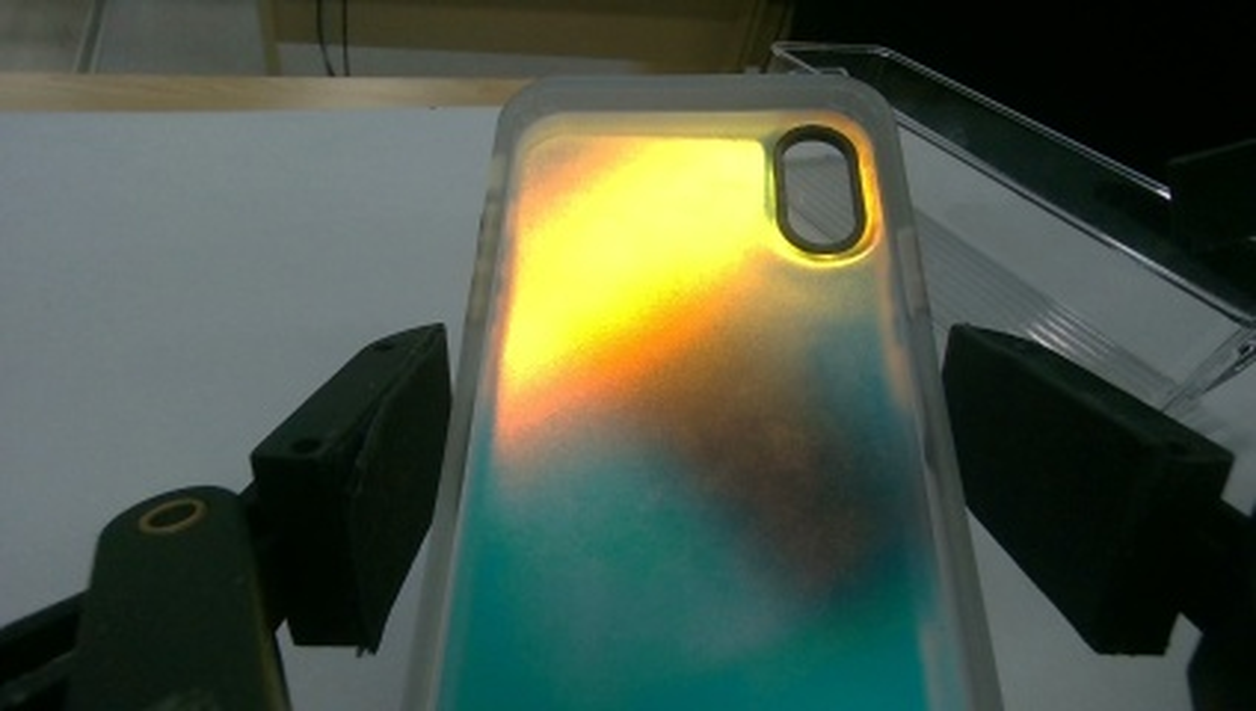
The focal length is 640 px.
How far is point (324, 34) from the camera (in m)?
1.35
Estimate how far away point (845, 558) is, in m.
0.07
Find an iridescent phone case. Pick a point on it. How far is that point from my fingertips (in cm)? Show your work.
Where the fingertips would meet: pixel (686, 392), depth ~ 11.2 cm
Iridescent phone case: pixel (700, 555), depth ~ 7.5 cm
Forward = object depth - fingertip depth = 7.5 - 11.2 = -3.7 cm
Right of the fingertips ~ -0.2 cm
Down from the fingertips ~ 1.7 cm
Distance = sqrt(forward**2 + right**2 + down**2) = sqrt((-3.7)**2 + (-0.2)**2 + 1.7**2) = 4.1 cm
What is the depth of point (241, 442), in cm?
18.4
